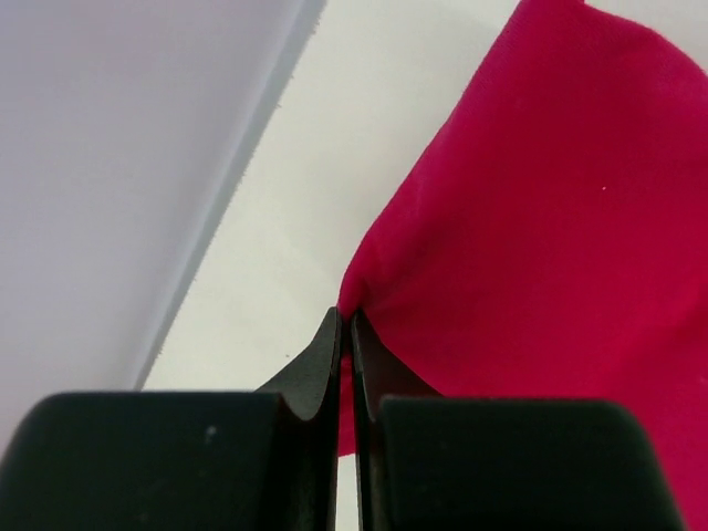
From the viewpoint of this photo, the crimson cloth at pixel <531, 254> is 18.7 cm away.
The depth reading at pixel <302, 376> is 8.9 cm.
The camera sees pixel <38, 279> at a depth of 30.4 cm.
